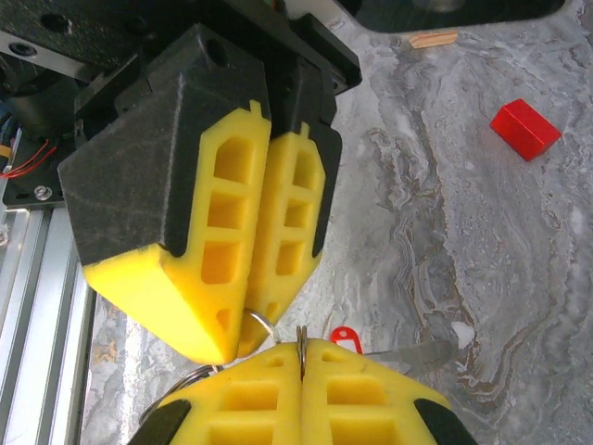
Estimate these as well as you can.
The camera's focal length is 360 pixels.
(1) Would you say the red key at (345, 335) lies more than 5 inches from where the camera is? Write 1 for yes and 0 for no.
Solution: 1
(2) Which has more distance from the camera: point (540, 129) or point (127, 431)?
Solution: point (540, 129)
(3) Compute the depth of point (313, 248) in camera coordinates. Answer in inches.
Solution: 4
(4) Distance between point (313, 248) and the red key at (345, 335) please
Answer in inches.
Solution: 8
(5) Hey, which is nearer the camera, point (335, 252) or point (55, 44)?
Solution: point (55, 44)
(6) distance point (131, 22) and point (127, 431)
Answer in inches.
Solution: 10
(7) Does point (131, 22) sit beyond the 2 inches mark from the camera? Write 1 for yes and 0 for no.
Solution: 1
